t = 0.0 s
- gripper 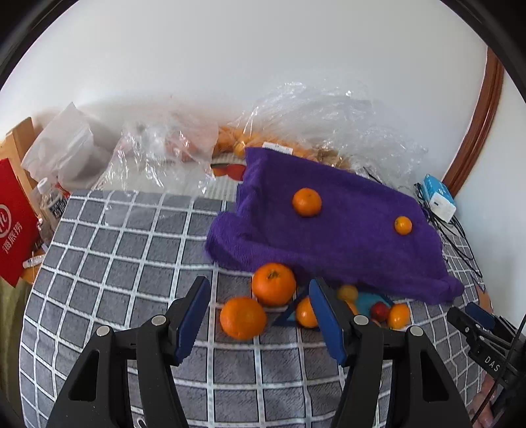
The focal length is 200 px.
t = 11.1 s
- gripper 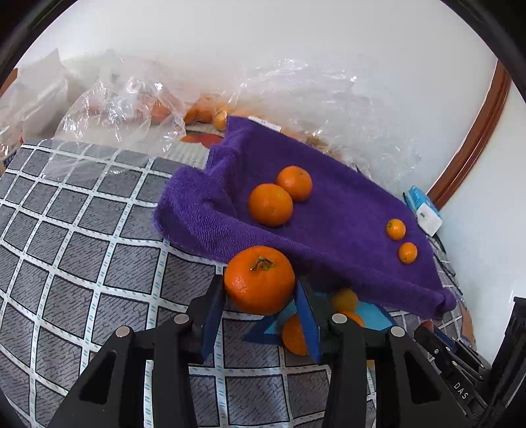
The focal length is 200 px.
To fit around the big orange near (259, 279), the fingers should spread 0.04m.
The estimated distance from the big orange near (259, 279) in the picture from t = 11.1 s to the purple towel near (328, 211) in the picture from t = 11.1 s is 0.17m.
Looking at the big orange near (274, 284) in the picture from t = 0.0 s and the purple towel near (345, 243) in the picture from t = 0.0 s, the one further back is the purple towel.
